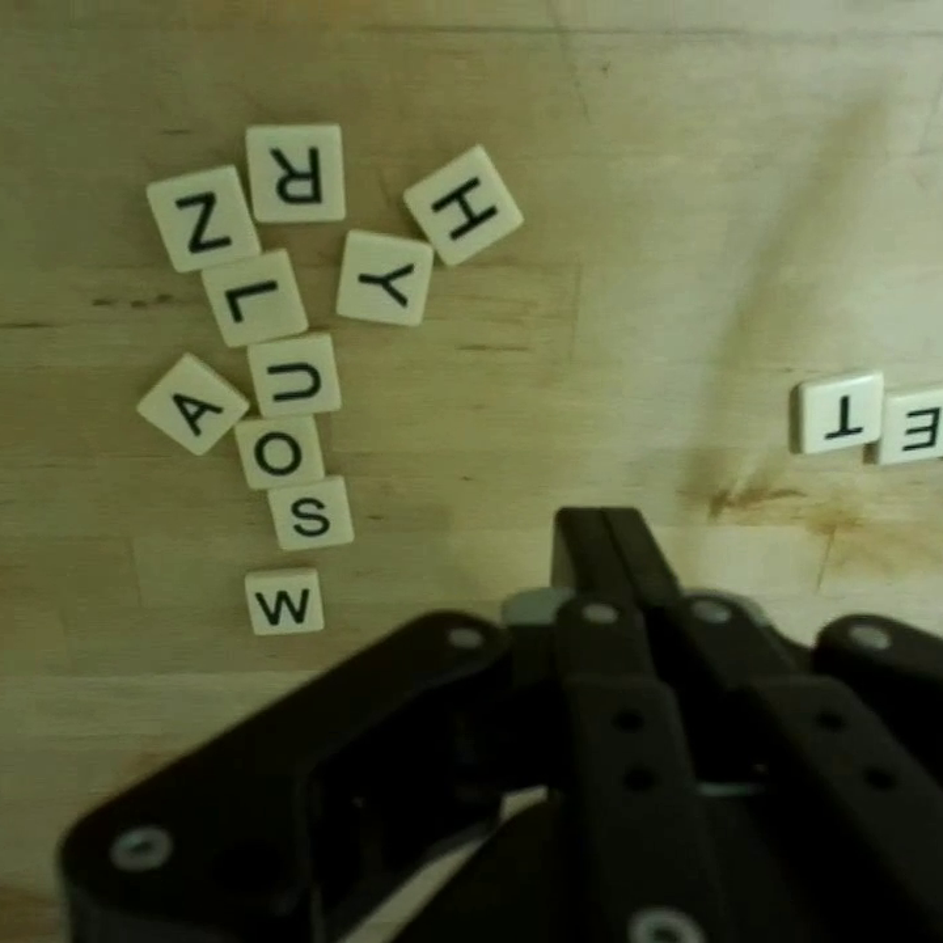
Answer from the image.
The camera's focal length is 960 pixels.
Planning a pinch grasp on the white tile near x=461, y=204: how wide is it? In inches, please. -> ~0.7 inches
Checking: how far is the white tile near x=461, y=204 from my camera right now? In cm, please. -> ~19.7 centimetres
